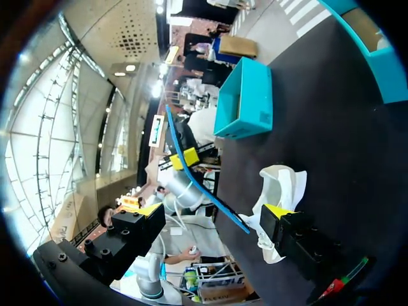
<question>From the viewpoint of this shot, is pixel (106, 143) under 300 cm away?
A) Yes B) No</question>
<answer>B) No</answer>
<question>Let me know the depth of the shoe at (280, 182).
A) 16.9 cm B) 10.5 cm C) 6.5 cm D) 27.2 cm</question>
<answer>D) 27.2 cm</answer>
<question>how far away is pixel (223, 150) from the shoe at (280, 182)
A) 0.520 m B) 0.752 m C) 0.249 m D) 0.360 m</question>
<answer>B) 0.752 m</answer>
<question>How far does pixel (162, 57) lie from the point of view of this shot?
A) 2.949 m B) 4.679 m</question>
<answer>B) 4.679 m</answer>
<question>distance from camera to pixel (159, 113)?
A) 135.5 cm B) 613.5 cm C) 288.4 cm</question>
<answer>B) 613.5 cm</answer>
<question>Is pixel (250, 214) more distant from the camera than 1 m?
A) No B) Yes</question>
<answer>A) No</answer>
